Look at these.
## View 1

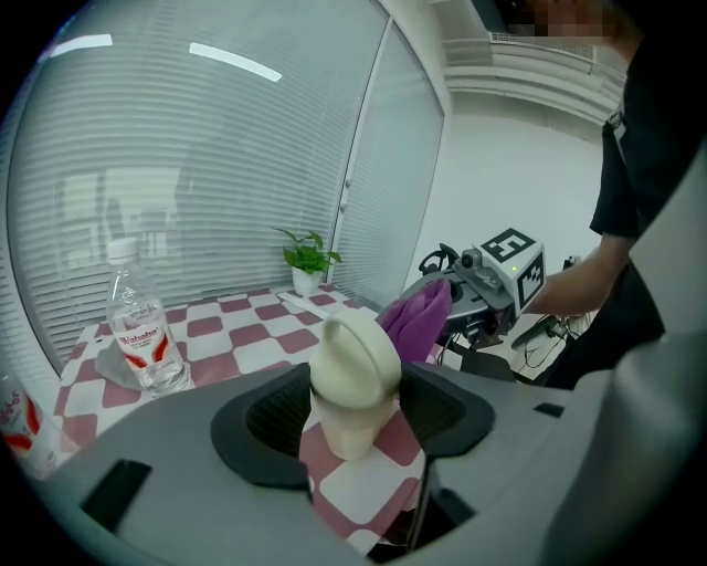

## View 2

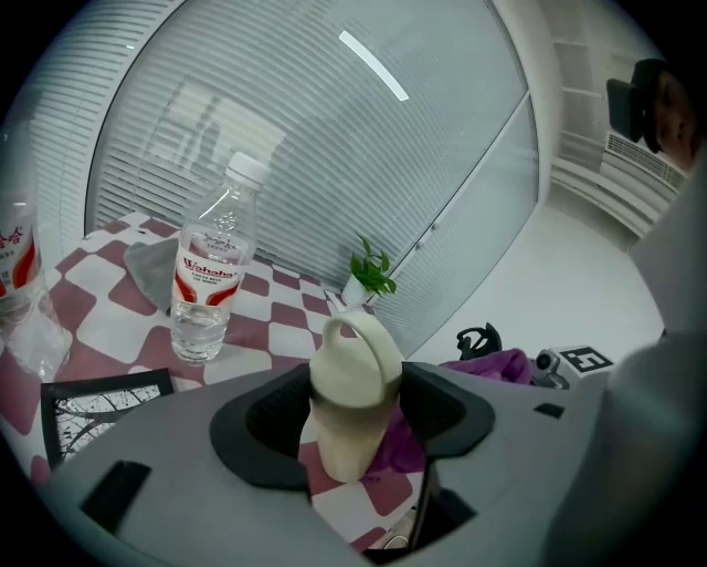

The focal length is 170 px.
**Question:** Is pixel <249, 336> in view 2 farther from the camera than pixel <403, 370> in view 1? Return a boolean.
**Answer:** true

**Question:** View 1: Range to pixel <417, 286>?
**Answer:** about 9.0 inches

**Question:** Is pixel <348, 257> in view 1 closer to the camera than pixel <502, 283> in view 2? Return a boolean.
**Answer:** true

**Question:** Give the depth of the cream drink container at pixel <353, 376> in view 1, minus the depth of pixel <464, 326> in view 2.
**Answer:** -49.9 inches

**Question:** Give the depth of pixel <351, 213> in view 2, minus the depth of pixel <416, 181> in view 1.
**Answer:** -25.0 inches

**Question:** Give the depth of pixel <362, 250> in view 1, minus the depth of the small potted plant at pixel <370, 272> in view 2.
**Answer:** 15.1 inches

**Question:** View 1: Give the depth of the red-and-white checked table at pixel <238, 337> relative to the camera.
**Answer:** about 12.2 inches

